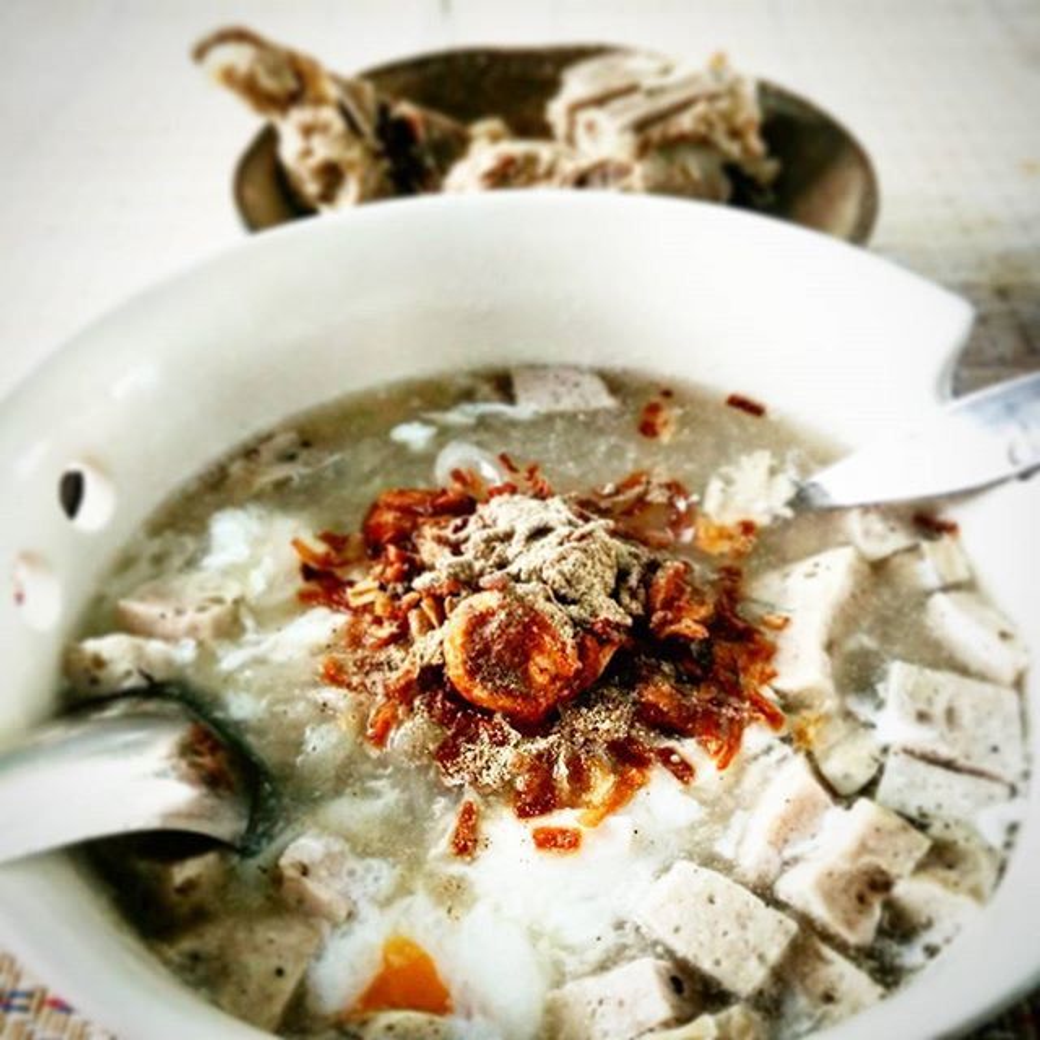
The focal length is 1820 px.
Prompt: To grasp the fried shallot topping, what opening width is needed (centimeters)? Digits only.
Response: 7.1

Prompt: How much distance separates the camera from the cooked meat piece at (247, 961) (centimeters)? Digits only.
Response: 24.6

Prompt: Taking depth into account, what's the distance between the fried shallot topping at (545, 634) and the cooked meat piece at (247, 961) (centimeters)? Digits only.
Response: 6.2

